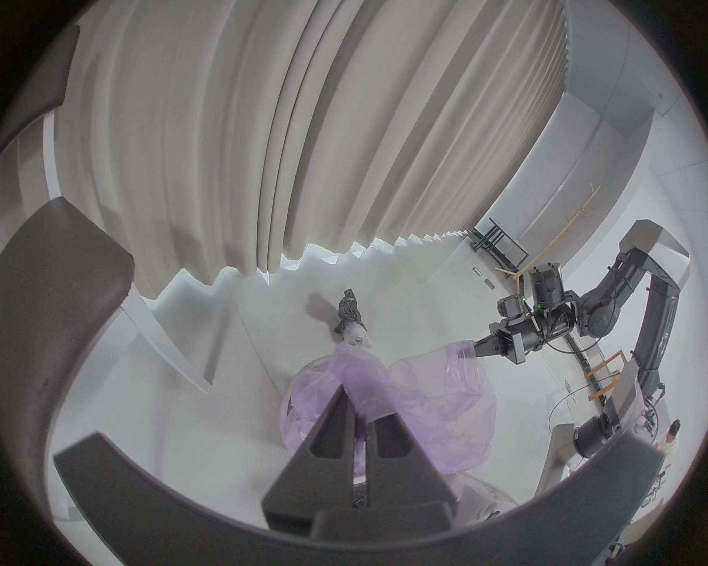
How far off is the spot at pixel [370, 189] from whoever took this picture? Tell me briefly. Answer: Measured from the camera, the spot at pixel [370, 189] is 70.5 centimetres away.
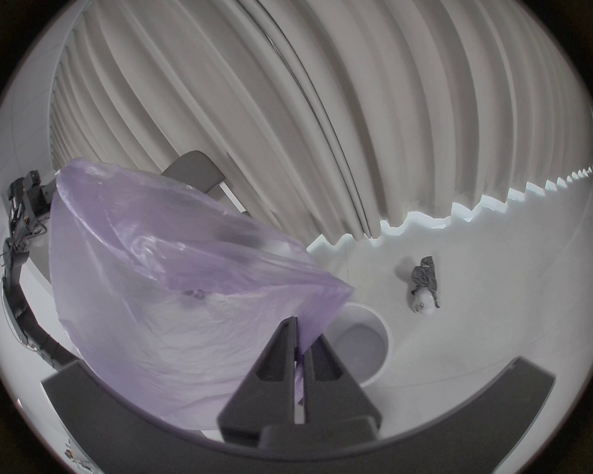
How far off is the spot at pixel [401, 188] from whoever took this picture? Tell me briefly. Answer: Measured from the camera, the spot at pixel [401, 188] is 60.2 centimetres away.
